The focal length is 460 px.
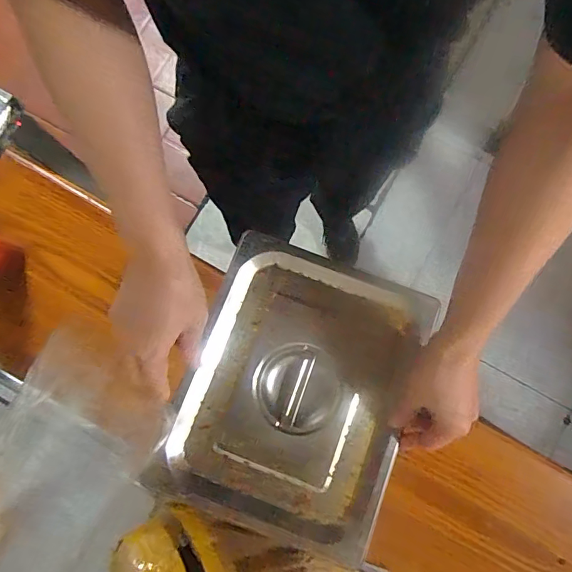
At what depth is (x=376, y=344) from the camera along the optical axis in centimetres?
57.1

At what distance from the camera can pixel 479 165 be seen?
5.113 ft

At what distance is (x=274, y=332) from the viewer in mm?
572

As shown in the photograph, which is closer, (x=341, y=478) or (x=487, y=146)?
(x=341, y=478)

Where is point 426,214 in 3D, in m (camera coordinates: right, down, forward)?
(0.487, -0.247, 1.561)

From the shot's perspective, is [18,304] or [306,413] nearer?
[306,413]

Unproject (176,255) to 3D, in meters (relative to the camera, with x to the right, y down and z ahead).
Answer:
(-0.106, -0.030, 0.445)

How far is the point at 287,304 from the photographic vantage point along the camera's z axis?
0.580 meters

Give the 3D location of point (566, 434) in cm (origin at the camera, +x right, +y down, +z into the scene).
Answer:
(89.6, 47.4, 145.6)

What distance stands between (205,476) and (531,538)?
575mm

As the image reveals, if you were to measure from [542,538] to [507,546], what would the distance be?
56mm

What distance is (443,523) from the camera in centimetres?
81.4

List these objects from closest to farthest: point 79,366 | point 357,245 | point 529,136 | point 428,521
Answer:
point 529,136, point 79,366, point 428,521, point 357,245

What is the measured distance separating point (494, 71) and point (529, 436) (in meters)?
1.220

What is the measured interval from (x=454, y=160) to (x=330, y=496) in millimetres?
1347

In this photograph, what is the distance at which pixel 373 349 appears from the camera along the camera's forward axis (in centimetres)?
57.0

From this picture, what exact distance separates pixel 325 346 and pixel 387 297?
0.101m

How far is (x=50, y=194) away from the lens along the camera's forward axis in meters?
0.782

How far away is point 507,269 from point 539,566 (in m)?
0.571

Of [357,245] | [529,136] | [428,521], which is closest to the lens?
[529,136]

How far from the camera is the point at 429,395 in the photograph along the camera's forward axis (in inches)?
18.57

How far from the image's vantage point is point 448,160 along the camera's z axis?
1.562 meters

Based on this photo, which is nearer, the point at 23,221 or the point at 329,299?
the point at 329,299
